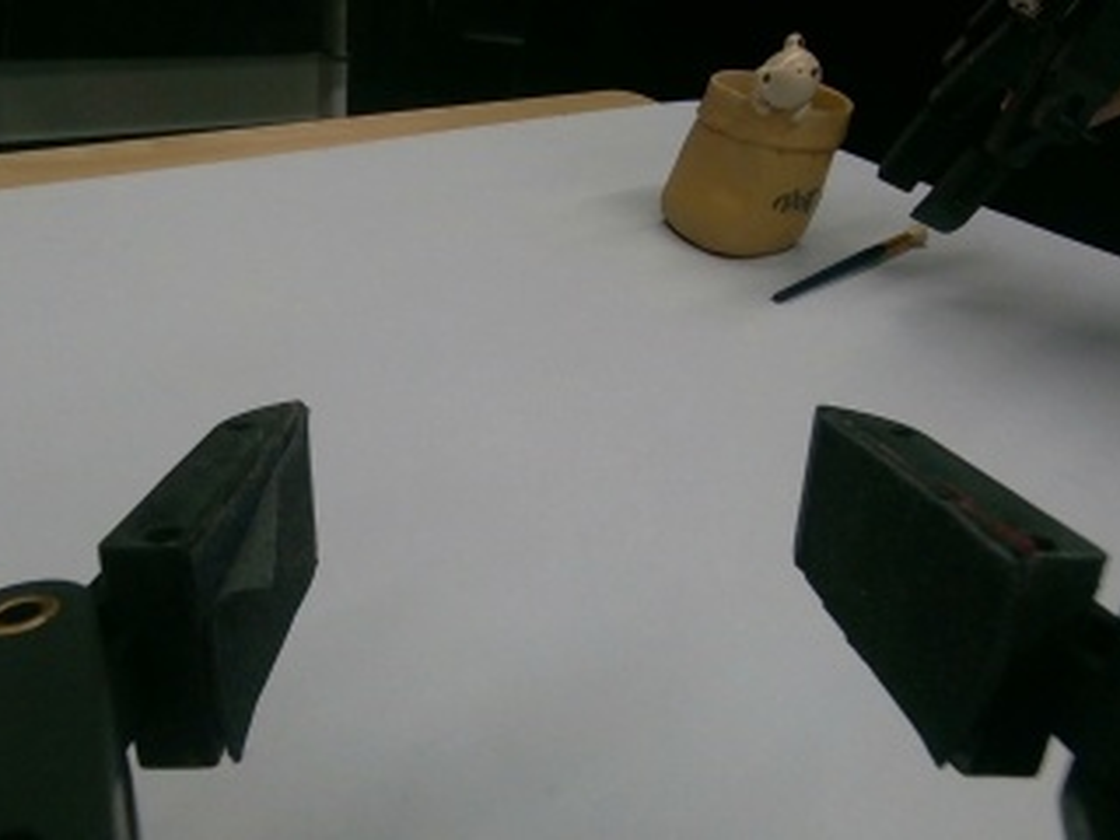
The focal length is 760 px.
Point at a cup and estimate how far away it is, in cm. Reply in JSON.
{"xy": [757, 159], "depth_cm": 37.0}
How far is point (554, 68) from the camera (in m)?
1.429
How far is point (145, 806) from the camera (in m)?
0.150
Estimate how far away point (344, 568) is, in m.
0.205
